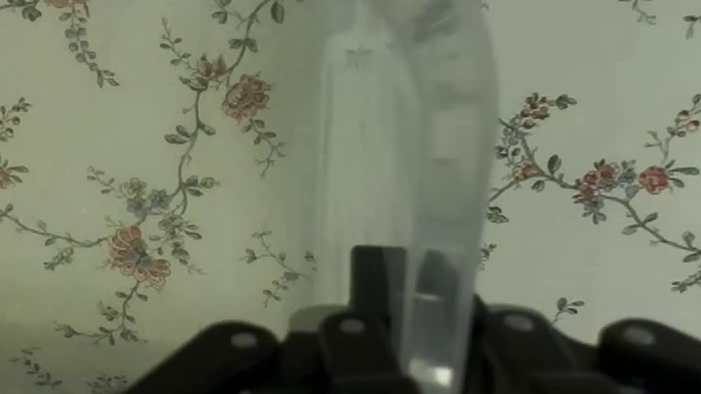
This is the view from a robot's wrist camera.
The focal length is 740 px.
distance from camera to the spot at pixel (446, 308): 0.140m
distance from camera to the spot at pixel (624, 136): 0.385m
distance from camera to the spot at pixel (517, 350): 0.123m
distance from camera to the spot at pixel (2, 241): 0.434m
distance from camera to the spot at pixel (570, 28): 0.365m
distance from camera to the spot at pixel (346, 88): 0.387m
